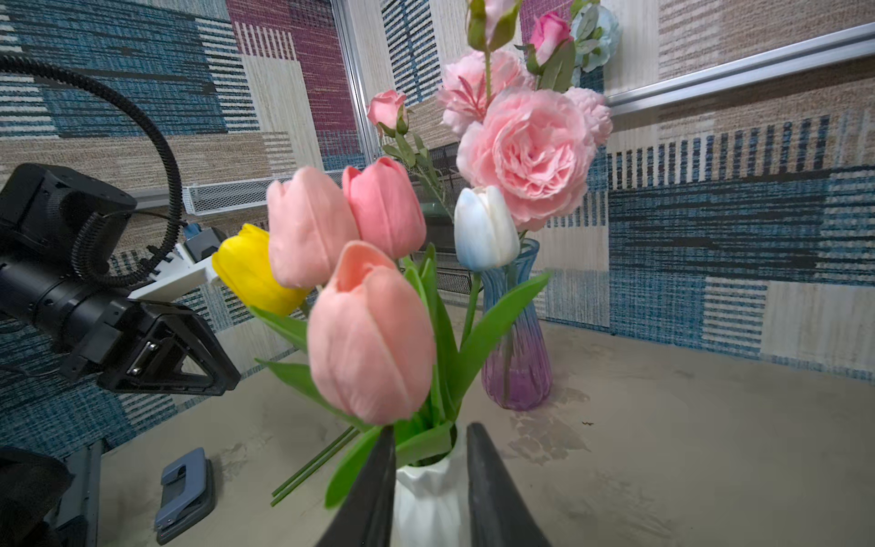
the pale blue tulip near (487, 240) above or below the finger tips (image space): Above
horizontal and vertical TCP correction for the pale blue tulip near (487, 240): 27 millimetres right and 31 millimetres up
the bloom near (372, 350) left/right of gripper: Left
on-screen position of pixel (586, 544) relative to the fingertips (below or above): Below
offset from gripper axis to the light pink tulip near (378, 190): 24 millimetres left and 58 millimetres up
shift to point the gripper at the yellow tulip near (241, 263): 86 millimetres left and 30 millimetres up
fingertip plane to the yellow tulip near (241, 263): 60 millimetres
